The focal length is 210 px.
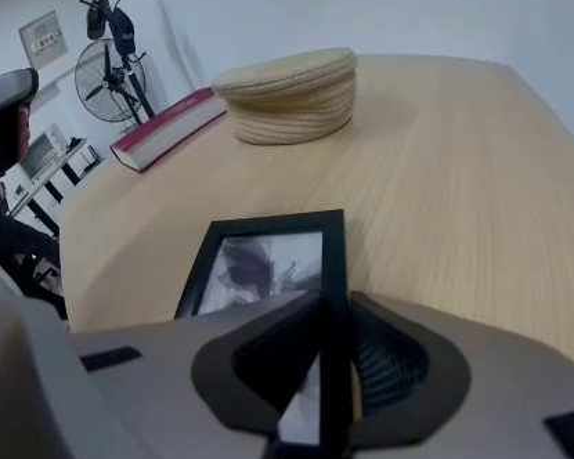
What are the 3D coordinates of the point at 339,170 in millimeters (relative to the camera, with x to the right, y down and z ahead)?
(51, -58, 197)

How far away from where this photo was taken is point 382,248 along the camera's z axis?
0.445 feet

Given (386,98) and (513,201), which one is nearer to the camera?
(513,201)

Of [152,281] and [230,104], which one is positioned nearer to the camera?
[152,281]

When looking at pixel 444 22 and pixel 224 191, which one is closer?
pixel 224 191

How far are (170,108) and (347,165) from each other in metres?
0.47

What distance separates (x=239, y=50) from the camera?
2.803 feet

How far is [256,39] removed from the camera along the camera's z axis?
755 mm

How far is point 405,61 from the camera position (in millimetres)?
407

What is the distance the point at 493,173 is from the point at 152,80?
2.45 meters

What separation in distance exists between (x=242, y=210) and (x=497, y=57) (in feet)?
2.72

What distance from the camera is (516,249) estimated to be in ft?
0.31

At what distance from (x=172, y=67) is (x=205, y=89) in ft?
4.51

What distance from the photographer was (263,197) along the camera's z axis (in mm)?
206

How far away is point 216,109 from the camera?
40.4 cm

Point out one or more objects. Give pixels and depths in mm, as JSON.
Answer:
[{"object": "round pale wooden disc", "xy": [293, 93], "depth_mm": 185}]

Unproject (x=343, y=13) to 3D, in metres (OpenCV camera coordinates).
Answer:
(0.158, -0.756, 0.477)

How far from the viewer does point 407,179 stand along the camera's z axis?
0.535 ft
